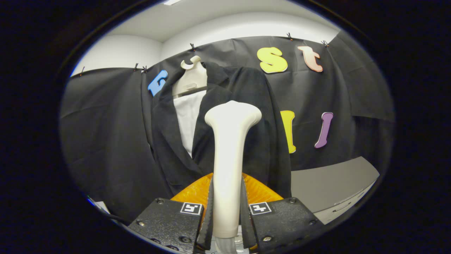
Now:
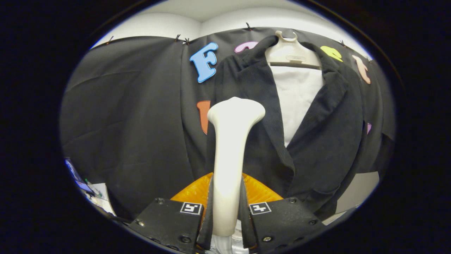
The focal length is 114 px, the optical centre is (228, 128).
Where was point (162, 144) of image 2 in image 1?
[137, 165]
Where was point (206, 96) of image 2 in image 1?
hidden
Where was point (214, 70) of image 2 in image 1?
hidden
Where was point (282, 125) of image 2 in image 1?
[185, 141]
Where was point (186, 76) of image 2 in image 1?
[146, 104]
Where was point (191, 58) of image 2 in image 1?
[149, 87]
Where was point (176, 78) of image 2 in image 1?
[139, 106]
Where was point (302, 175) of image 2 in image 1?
hidden
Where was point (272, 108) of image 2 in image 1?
[175, 131]
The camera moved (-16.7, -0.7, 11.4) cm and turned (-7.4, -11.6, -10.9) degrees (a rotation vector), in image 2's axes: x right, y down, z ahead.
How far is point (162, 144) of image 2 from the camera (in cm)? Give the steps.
In image 1: (137, 165)
Lens distortion: too large to triangulate
Depth by eye ≈ 73.8 cm
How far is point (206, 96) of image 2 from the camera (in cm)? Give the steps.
In image 1: hidden, so can't triangulate
Depth by eye ≈ 78.8 cm
